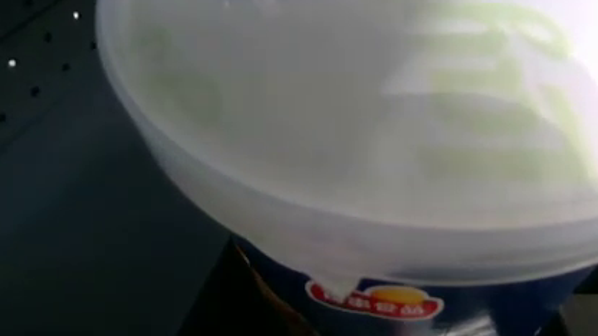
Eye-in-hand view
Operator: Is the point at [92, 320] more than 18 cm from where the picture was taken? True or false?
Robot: true
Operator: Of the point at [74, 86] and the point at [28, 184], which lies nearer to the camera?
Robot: point at [28, 184]
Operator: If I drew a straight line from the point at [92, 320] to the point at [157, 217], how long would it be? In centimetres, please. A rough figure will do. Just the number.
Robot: 6
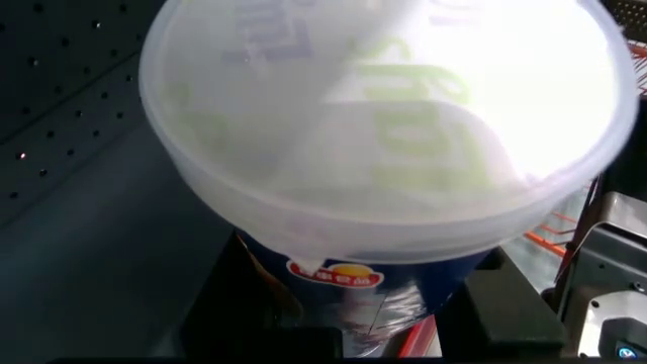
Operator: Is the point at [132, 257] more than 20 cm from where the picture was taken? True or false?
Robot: true
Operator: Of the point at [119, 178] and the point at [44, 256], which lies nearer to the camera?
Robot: point at [44, 256]
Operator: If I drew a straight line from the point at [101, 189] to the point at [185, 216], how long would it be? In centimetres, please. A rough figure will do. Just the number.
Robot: 8
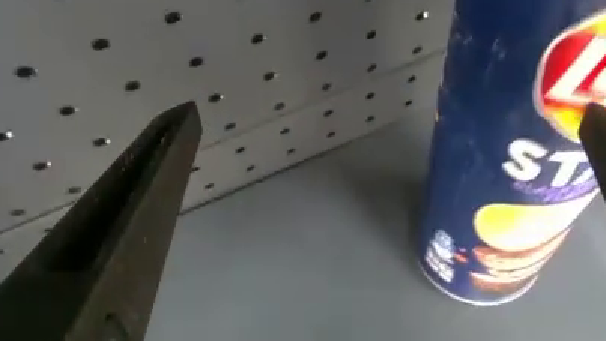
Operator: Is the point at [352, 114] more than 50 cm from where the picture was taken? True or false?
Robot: false
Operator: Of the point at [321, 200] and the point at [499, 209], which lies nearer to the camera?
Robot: point at [499, 209]
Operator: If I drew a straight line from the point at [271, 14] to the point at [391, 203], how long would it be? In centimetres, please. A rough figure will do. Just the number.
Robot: 13
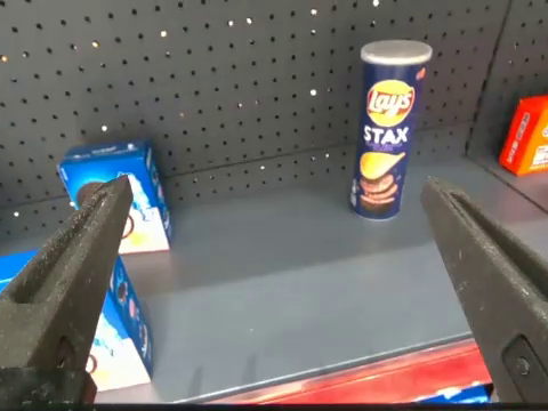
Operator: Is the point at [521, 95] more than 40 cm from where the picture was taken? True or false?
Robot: true
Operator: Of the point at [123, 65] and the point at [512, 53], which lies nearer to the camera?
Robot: point at [123, 65]
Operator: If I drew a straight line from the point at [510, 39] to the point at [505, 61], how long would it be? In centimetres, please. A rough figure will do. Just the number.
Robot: 3
